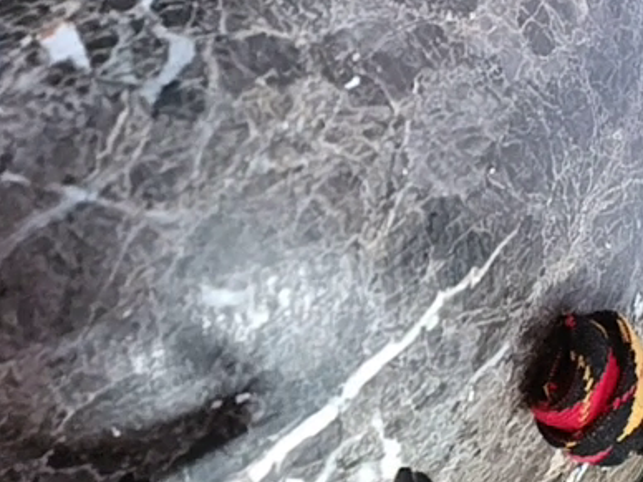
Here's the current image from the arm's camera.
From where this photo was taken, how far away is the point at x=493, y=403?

16.5 cm.

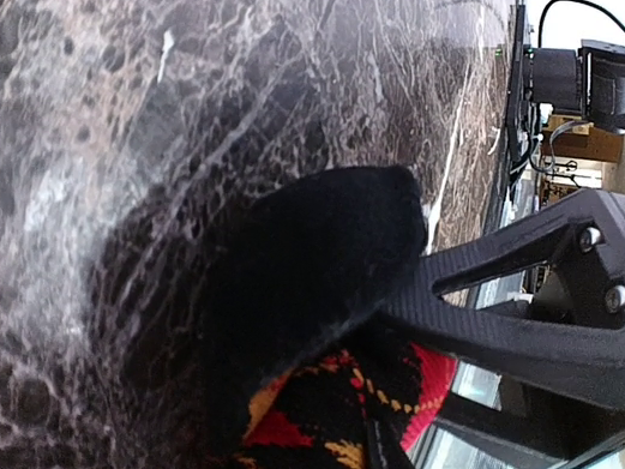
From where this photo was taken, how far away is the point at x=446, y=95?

18.0 cm.

